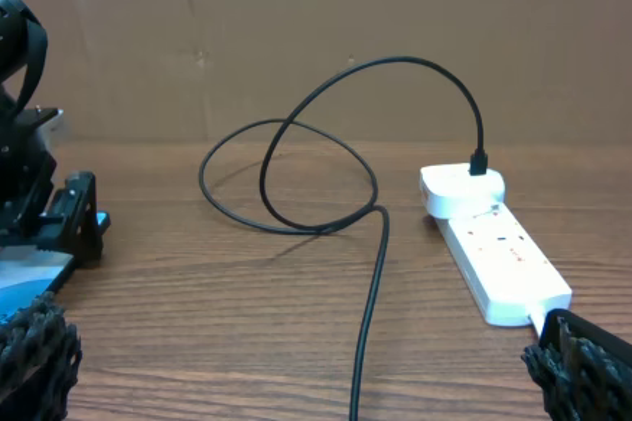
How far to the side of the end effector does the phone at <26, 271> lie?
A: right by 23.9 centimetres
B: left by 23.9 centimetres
B
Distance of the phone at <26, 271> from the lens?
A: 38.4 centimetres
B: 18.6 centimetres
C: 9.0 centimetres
A
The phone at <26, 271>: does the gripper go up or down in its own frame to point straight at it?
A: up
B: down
B
